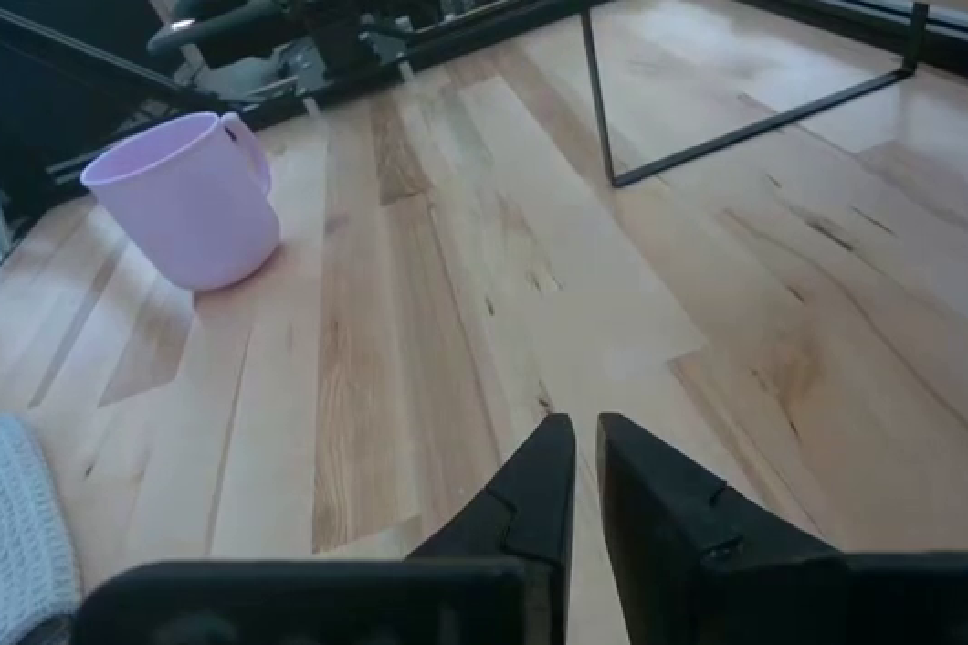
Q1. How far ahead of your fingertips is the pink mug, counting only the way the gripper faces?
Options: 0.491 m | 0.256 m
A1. 0.256 m

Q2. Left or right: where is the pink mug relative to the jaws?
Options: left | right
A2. left

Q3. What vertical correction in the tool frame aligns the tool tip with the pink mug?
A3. 0.017 m up

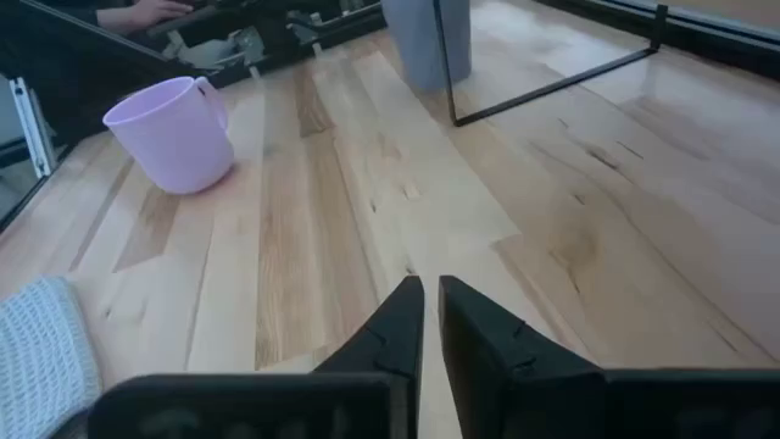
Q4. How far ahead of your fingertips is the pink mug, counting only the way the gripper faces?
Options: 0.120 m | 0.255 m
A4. 0.255 m

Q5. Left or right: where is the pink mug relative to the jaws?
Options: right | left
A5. left

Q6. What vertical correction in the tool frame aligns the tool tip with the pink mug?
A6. 0.016 m up

